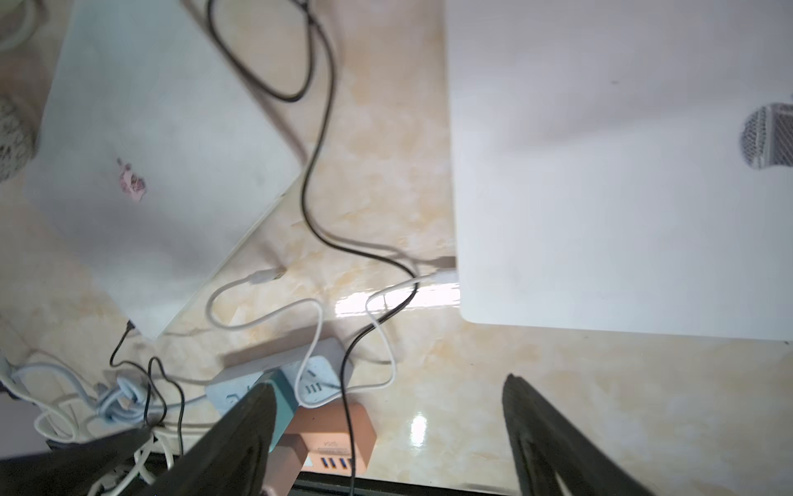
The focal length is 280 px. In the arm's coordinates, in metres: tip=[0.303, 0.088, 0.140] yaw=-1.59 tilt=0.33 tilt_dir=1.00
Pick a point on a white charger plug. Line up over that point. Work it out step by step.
White charger plug: at (444, 274)
Where the gripper would land: (437, 261)
Error right in the image ≈ 0.006 m
Error up in the image ≈ -0.010 m
Image right, in the arm's axes = (cos(yaw), sin(yaw)) = (cos(-1.59), sin(-1.59)) = (-0.019, -1.000)
Image up, in the arm's axes = (-sin(yaw), cos(yaw)) = (1.000, -0.019)
Move = error right · image right + error up · image up = 0.006 · (-0.019, -1.000) + (-0.010) · (1.000, -0.019) = (-0.010, -0.006) m
Target = tip + move = (0.303, 0.088) + (-0.010, -0.006) = (0.293, 0.082) m
Distance to move = √((-0.010)² + (-0.006)²) = 0.012 m
Already lined up (within 0.02 m)? 0.012 < 0.02, so yes
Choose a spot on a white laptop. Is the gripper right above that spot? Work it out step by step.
White laptop: at (601, 172)
Where the gripper would land: (437, 261)
Error right in the image ≈ 0.094 m
Error up in the image ≈ 0.066 m
Image right, in the arm's axes = (cos(yaw), sin(yaw)) = (cos(-1.59), sin(-1.59)) = (-0.019, -1.000)
Image up, in the arm's axes = (-sin(yaw), cos(yaw)) = (1.000, -0.019)
Move = error right · image right + error up · image up = 0.094 · (-0.019, -1.000) + 0.066 · (1.000, -0.019) = (0.064, -0.095) m
Target = tip + move = (0.303, 0.088) + (0.064, -0.095) = (0.367, -0.007) m
Distance to move = √(0.064² + (-0.095)²) = 0.115 m
Lined up (within 0.02 m)? 0.115 ≥ 0.02, so no
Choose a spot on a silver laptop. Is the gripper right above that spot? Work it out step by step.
Silver laptop: at (150, 150)
Where the gripper would land: (437, 261)
Error right in the image ≈ -0.251 m
Error up in the image ≈ 0.077 m
Image right, in the arm's axes = (cos(yaw), sin(yaw)) = (cos(-1.59), sin(-1.59)) = (-0.019, -1.000)
Image up, in the arm's axes = (-sin(yaw), cos(yaw)) = (1.000, -0.019)
Move = error right · image right + error up · image up = -0.251 · (-0.019, -1.000) + 0.077 · (1.000, -0.019) = (0.082, 0.250) m
Target = tip + move = (0.303, 0.088) + (0.082, 0.250) = (0.385, 0.338) m
Distance to move = √(0.082² + 0.250²) = 0.263 m
Lined up (within 0.02 m)? 0.263 ≥ 0.02, so no
